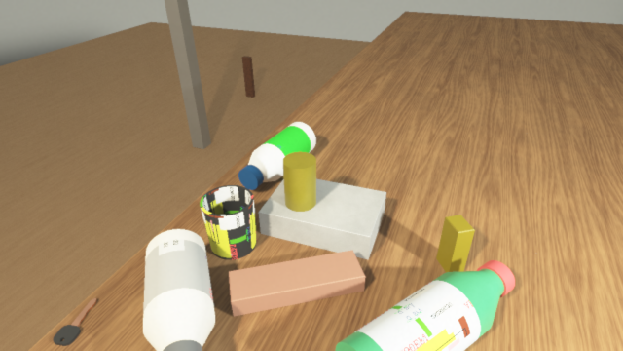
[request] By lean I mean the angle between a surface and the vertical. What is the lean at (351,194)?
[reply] 90°
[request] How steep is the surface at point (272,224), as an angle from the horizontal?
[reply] 90°
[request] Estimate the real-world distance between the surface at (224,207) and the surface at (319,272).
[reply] 0.134 m
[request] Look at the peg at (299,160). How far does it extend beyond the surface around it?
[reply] 0.055 m
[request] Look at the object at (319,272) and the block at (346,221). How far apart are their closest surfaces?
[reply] 0.012 m
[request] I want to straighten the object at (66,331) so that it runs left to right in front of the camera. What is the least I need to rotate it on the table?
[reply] 79°
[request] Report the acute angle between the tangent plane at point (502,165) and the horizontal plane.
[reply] 0°
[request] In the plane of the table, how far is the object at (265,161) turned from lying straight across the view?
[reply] 60°
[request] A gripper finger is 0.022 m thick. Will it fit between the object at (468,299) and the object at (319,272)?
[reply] yes
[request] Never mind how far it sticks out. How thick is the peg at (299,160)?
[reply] 0.036 m
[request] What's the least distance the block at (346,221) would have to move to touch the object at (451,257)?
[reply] 0.066 m
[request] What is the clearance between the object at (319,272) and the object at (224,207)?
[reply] 0.035 m
